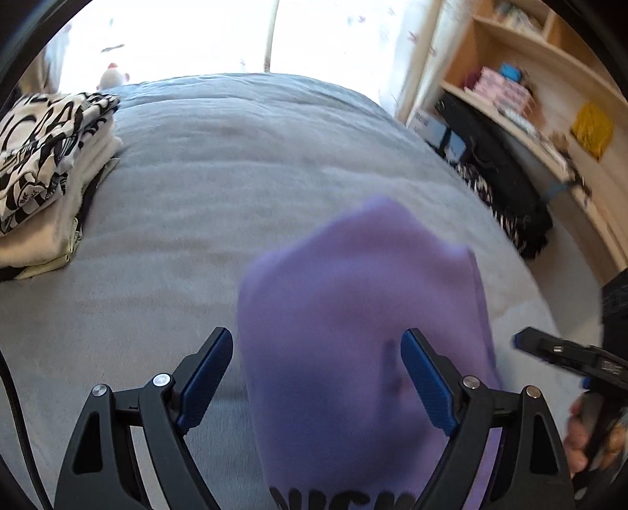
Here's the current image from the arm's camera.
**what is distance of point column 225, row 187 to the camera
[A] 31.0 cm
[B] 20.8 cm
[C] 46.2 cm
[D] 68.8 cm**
A

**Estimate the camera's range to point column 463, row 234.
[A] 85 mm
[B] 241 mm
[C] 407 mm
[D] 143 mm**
C

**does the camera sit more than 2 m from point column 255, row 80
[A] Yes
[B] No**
B

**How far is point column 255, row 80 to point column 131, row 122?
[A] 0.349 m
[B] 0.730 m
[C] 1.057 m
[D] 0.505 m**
D

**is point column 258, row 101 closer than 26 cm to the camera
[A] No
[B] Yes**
A

